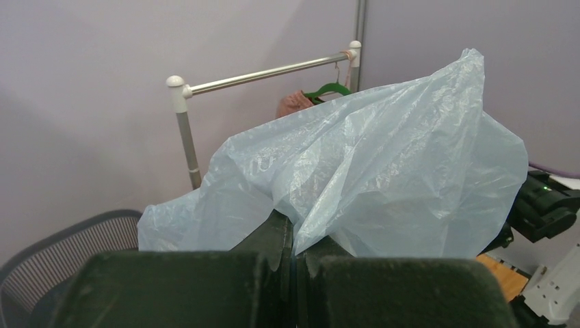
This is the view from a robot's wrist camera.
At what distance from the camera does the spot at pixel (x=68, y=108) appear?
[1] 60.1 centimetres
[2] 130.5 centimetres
[1]
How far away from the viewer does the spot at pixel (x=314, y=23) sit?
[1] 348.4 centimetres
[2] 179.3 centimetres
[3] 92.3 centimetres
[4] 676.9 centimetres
[3]
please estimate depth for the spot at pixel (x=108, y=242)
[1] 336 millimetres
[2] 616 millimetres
[2]
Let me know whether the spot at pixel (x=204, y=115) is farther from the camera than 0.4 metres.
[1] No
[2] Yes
[2]
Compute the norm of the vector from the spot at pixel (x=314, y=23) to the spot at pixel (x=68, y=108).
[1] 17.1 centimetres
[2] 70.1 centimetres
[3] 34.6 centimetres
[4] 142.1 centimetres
[2]
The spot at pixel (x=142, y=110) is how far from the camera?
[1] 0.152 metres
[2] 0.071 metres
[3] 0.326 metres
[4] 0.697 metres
[4]
